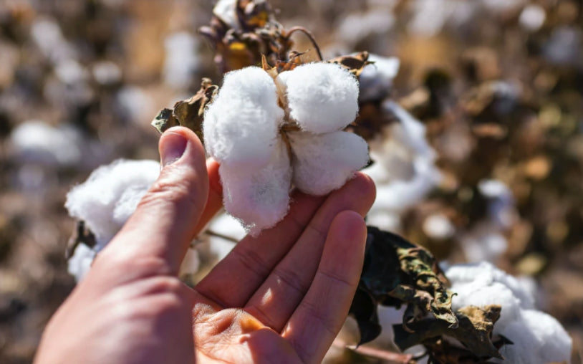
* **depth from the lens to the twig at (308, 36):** 13in.
